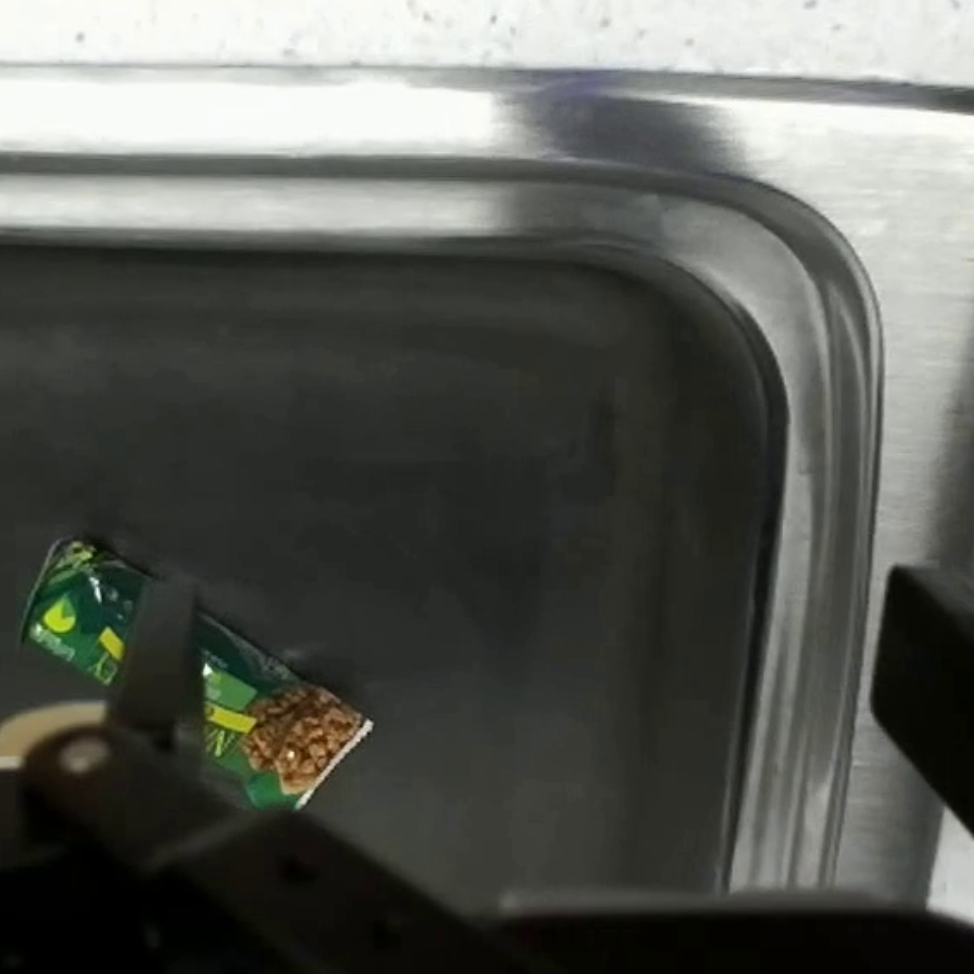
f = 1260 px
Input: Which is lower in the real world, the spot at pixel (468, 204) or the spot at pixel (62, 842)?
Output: the spot at pixel (468, 204)
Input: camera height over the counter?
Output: 31.2 centimetres
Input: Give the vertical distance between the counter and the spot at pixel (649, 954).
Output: 23.3 centimetres
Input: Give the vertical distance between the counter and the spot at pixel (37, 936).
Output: 22.2 centimetres
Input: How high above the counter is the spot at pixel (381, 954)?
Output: 24.2 centimetres
